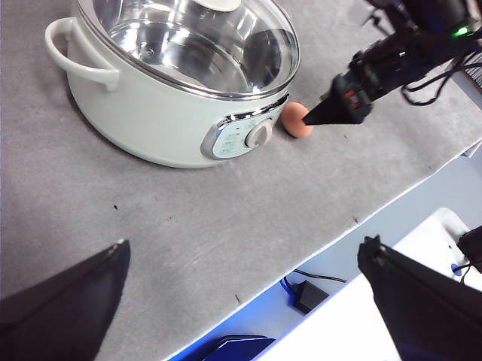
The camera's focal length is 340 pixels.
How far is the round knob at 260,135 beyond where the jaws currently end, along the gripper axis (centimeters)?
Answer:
25.3 centimeters
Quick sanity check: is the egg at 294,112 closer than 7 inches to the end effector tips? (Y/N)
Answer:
N
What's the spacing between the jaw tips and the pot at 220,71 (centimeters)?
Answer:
36.4 centimeters
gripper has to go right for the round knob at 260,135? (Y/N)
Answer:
Y
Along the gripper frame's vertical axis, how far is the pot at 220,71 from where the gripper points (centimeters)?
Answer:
up by 4.9 centimeters
